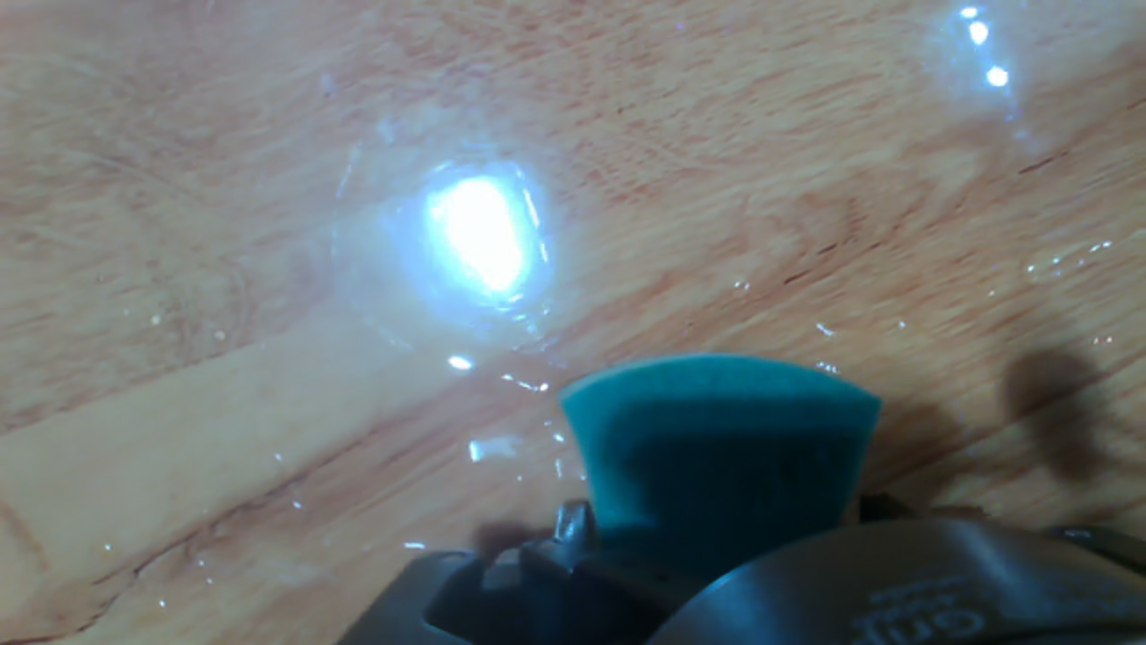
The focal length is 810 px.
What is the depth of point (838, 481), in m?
0.212
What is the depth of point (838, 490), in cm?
21.2
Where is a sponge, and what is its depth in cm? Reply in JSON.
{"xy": [726, 438], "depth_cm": 21.0}
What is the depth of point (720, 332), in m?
0.222
